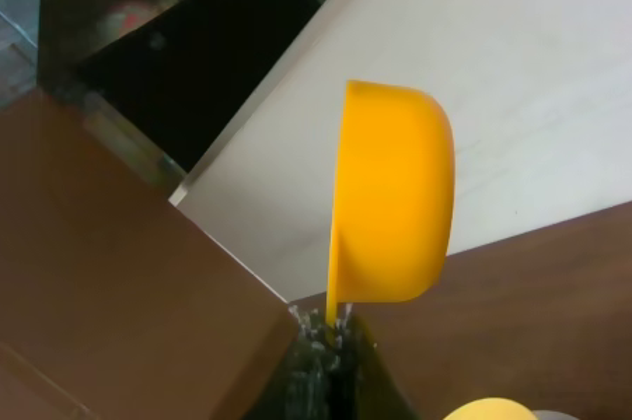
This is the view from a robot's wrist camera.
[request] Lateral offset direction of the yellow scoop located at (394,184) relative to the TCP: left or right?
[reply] right
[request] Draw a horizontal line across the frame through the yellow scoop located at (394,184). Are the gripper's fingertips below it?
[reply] yes
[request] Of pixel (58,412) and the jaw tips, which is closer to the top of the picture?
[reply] the jaw tips
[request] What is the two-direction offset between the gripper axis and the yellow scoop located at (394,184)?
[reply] 0.013 meters right; 0.024 meters up
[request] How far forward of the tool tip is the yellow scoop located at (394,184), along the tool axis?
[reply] approx. 0.021 meters
